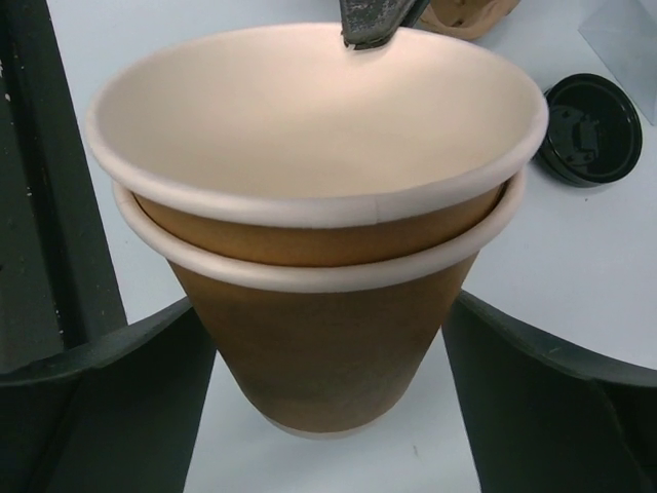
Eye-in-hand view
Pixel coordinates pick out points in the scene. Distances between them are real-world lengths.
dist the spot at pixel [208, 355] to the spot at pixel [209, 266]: 3.1 inches.
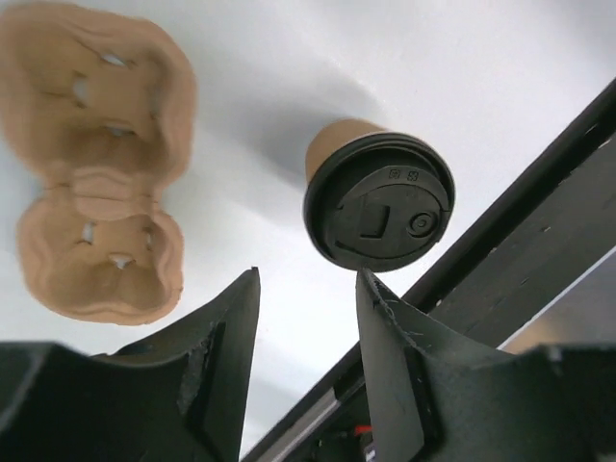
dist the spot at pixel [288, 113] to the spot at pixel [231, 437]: 9.0 inches.
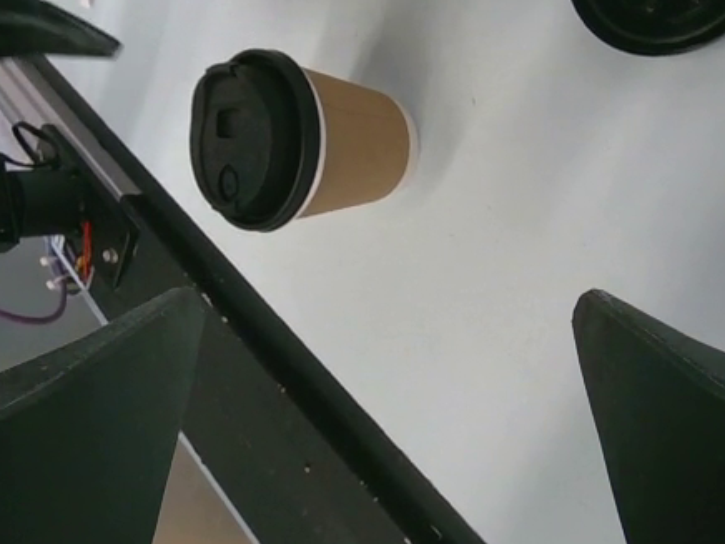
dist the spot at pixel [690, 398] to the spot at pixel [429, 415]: 11.9 inches.
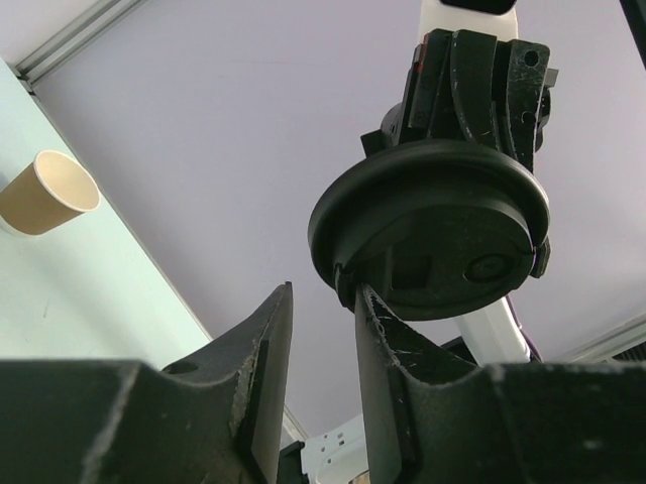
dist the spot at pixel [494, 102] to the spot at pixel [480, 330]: 10.5 inches.
